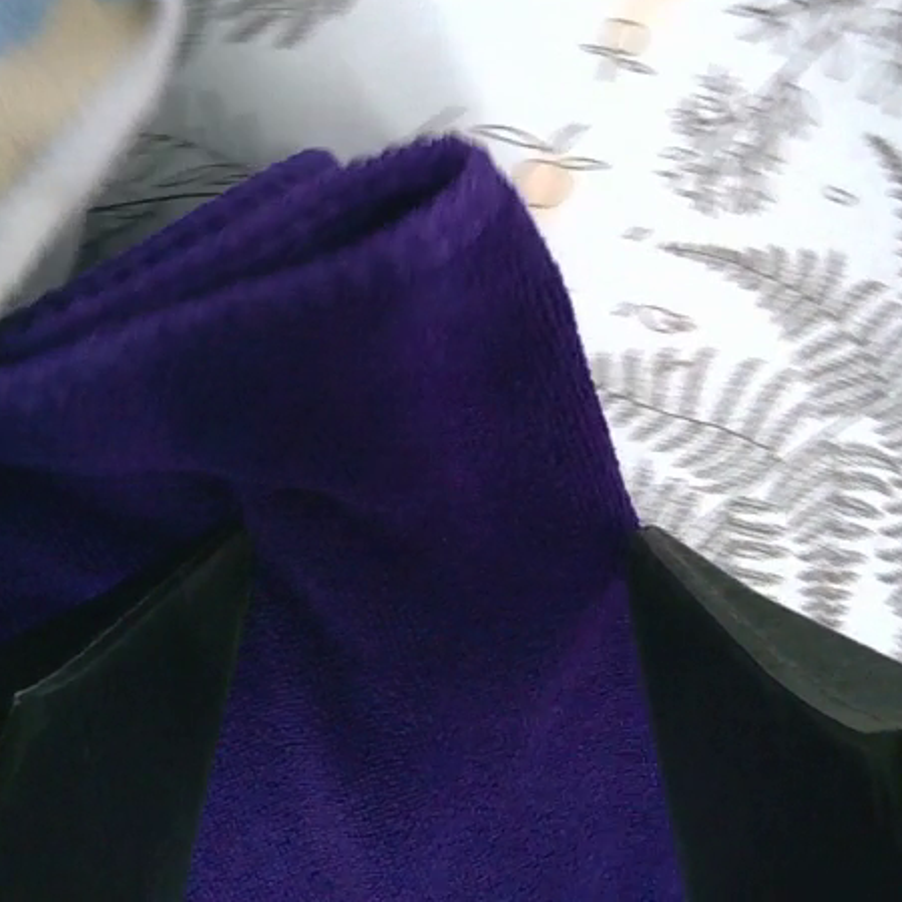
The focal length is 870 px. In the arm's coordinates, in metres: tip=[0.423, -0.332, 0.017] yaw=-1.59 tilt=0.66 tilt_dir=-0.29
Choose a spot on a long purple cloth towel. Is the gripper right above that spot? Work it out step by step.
Long purple cloth towel: at (308, 378)
Spot straight below the gripper: (436, 541)
Gap right in the picture ≈ -0.022 m
Gap up in the picture ≈ 0.031 m
Picture right, in the arm's axes = (cos(yaw), sin(yaw)) = (cos(-1.59), sin(-1.59)) = (-0.019, -1.000)
Picture up, in the arm's axes = (-sin(yaw), cos(yaw)) = (1.000, -0.019)
Move = gap right * picture right + gap up * picture up = -0.022 * (-0.019, -1.000) + 0.031 * (1.000, -0.019) = (0.031, 0.021) m
Goal = tip + move = (0.423, -0.332) + (0.031, 0.021) = (0.454, -0.311) m
Distance to move = sqrt(0.031^2 + 0.021^2) = 0.037 m
Lined up (within 0.02 m)? 0.037 >= 0.02, so no
